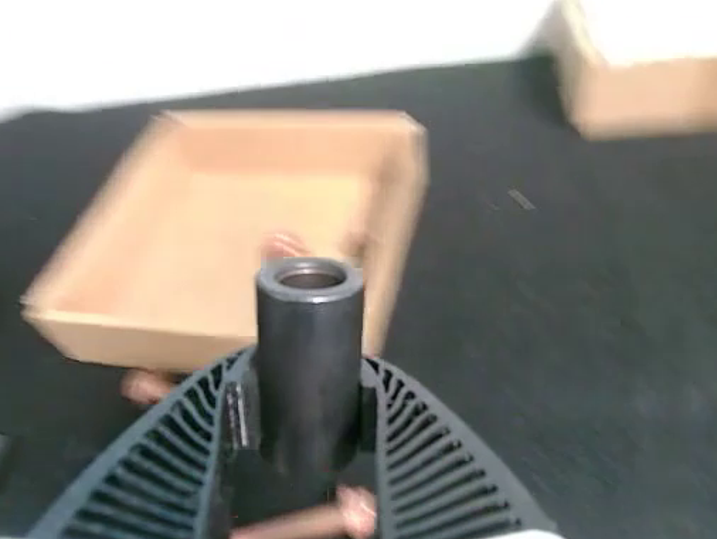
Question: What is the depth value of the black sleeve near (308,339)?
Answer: about 114 mm

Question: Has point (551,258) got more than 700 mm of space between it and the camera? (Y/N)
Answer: N

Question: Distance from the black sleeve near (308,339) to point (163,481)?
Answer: about 34 mm

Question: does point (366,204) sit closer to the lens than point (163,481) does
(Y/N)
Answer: N

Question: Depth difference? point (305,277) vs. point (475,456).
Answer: about 25 mm

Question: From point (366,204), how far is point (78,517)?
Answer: about 290 mm

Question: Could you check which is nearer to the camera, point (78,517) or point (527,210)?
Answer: point (78,517)

